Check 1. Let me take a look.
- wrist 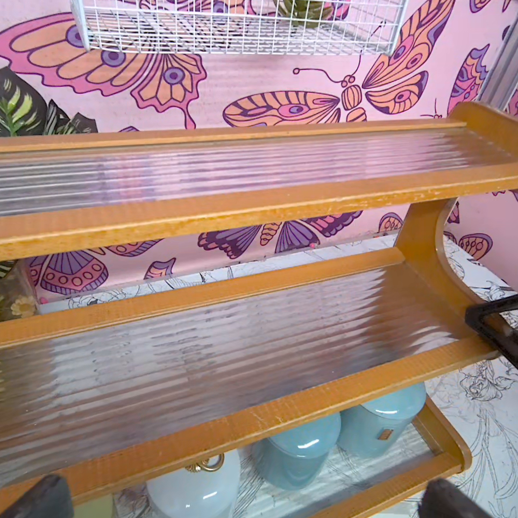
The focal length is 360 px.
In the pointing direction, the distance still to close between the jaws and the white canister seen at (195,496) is 11.3 cm.
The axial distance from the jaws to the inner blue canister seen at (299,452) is 15.6 cm.
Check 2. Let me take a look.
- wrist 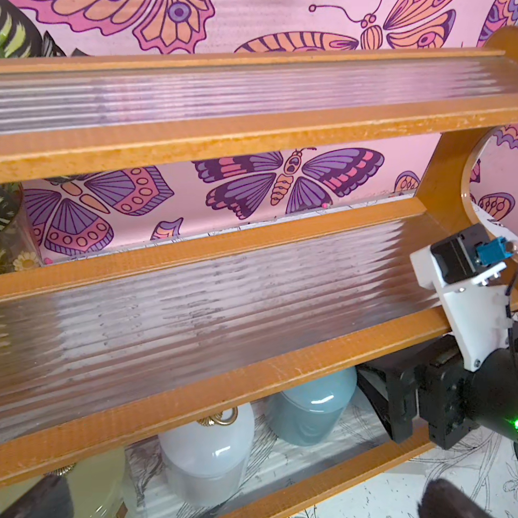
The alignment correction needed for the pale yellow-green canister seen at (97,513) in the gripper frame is 9.4 cm to the left and 13.1 cm down.
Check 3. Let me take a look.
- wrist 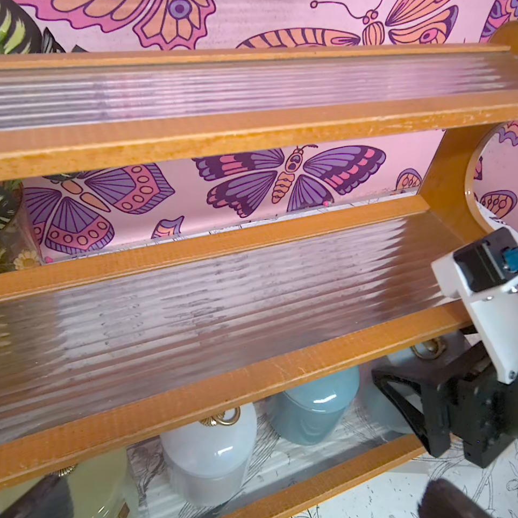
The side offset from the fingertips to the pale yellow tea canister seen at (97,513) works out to 9.4 cm to the left.
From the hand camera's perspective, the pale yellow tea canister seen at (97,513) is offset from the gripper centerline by 12.9 cm down.
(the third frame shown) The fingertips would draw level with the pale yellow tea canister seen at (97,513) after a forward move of 8.1 cm.
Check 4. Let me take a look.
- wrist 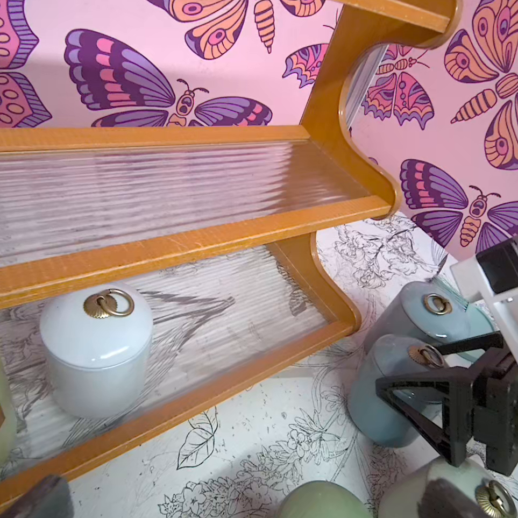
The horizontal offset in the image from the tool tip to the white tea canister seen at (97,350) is 9.9 cm to the left.
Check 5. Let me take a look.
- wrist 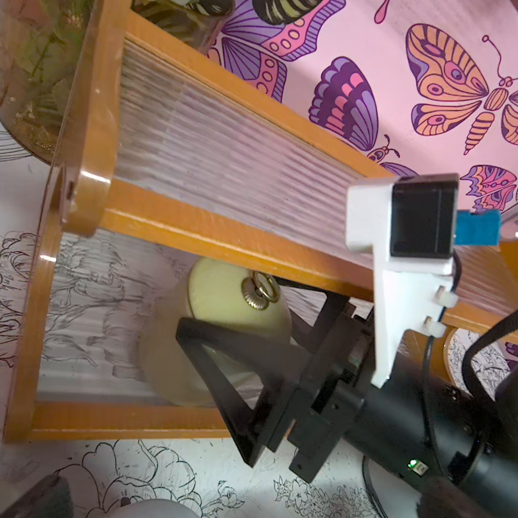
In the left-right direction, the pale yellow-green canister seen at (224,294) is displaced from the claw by 1.4 cm to the left.
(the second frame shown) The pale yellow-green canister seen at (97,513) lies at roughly 22.7 cm from the camera.
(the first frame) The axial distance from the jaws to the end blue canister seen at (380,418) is 18.6 cm.
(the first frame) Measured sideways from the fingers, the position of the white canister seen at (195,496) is 3.9 cm to the left.
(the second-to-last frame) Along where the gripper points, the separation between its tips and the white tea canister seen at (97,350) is 13.3 cm.
